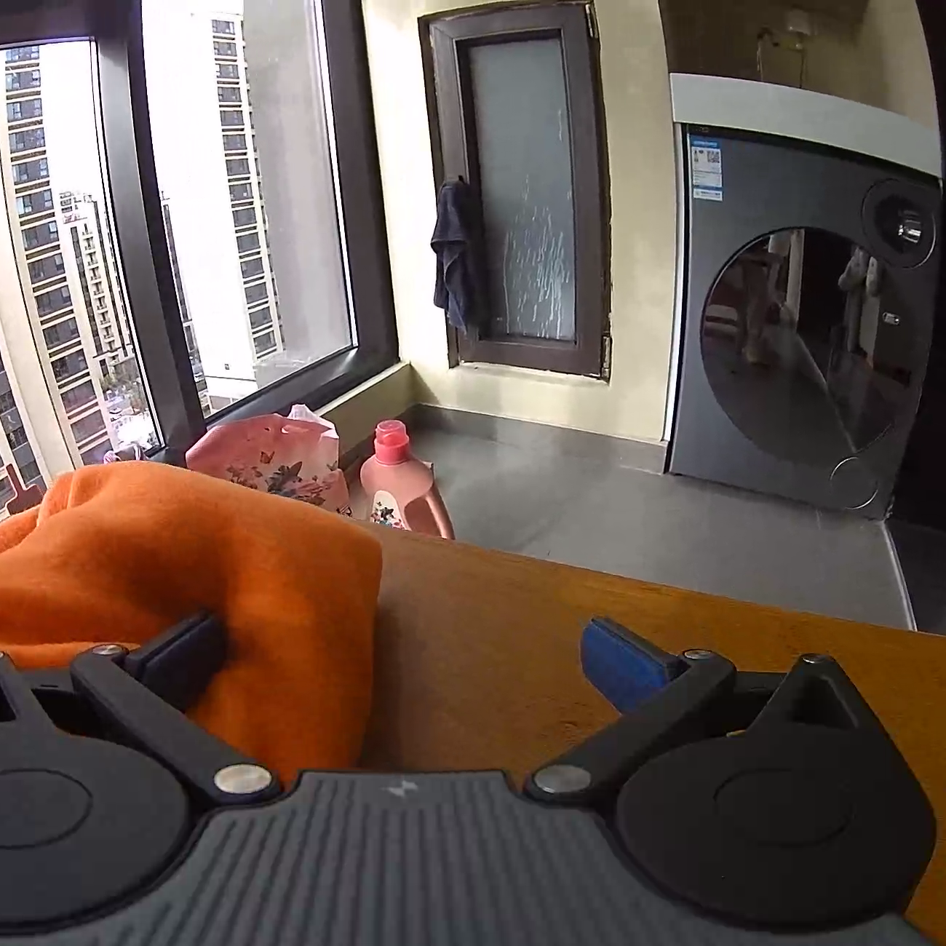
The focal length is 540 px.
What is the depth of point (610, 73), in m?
0.89
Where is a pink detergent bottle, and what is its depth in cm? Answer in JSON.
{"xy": [396, 481], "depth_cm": 92.9}
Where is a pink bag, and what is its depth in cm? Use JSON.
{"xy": [273, 466], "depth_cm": 88.0}
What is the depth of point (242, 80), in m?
1.09
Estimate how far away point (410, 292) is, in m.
1.47
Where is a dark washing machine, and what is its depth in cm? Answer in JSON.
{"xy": [811, 321], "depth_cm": 88.4}
